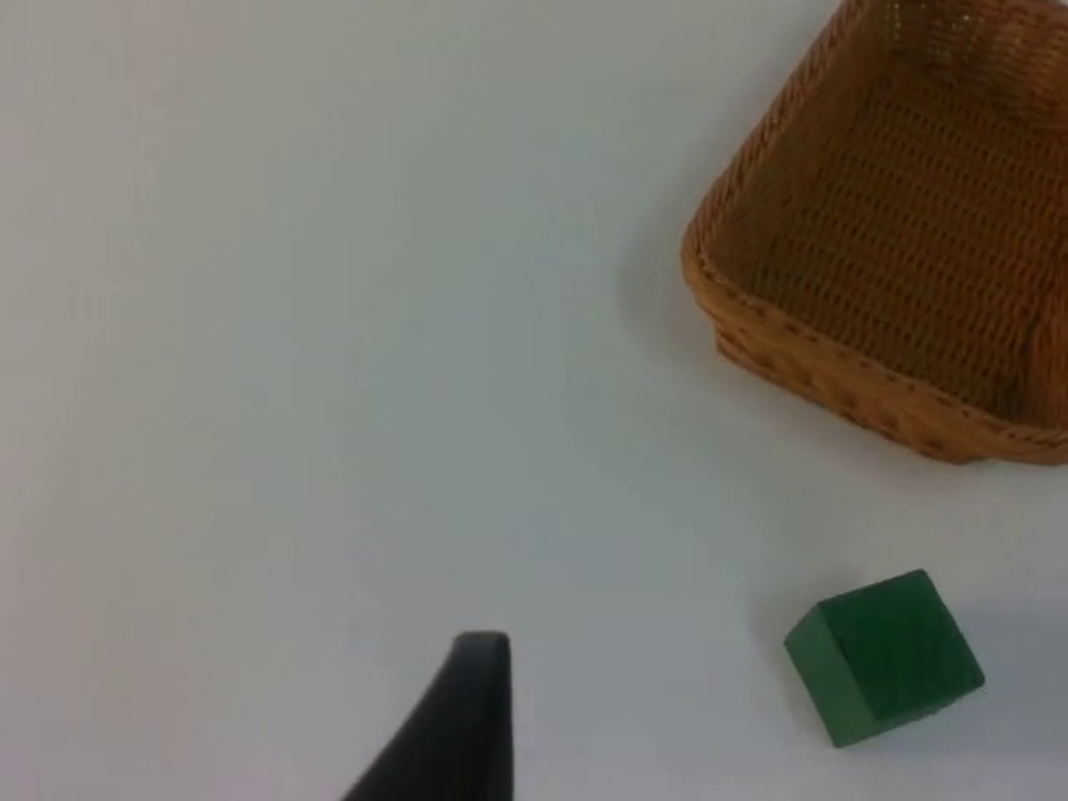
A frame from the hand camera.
Please check if the green cube seen at (885, 656)'s width goes beyond 0.15 metres. Write 1 for yes and 0 for no.
0
For the wicker basket seen at (751, 301) and the green cube seen at (885, 656), which is farther from the camera?
the wicker basket
